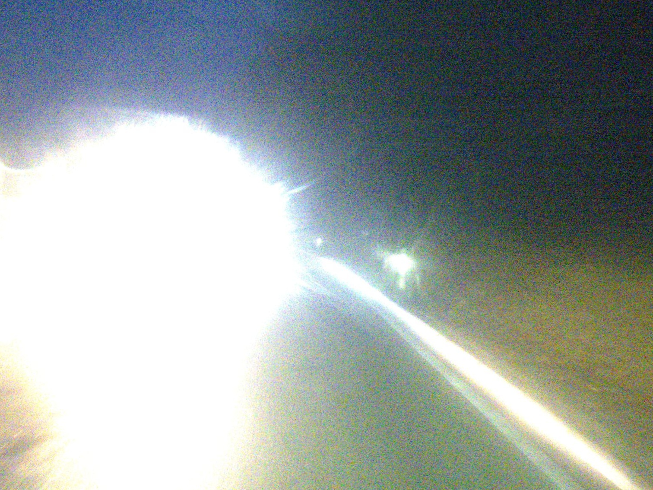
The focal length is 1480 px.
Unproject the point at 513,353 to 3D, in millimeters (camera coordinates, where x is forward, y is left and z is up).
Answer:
(16350, -2063, -1187)

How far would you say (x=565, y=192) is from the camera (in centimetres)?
3736

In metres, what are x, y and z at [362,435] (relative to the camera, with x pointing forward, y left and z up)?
(10.90, -0.26, -1.39)

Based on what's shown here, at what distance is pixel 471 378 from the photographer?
586 inches

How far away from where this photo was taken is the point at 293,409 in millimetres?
12350

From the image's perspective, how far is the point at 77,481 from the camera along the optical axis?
29.3 feet

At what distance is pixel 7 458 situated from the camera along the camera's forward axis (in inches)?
379

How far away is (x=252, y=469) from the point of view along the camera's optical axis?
365 inches

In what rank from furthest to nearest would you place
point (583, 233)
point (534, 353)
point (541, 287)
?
point (583, 233) > point (541, 287) > point (534, 353)

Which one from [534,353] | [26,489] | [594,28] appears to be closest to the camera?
[26,489]

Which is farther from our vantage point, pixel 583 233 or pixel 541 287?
pixel 583 233

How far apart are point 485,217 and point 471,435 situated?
33.1 m

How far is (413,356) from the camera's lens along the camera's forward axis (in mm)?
17466

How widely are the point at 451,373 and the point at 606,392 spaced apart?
3.19 meters

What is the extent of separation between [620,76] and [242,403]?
68.4ft

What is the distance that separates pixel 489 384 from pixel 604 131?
19.6 m

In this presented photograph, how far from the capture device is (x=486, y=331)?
19.4m

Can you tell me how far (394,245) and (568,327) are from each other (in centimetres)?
1540

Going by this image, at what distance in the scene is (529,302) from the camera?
22324mm

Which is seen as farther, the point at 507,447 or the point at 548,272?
the point at 548,272

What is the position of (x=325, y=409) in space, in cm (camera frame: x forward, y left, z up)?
(1242, 1, -137)

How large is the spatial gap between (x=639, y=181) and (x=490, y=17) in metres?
5.40

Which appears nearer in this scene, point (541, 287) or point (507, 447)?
point (507, 447)
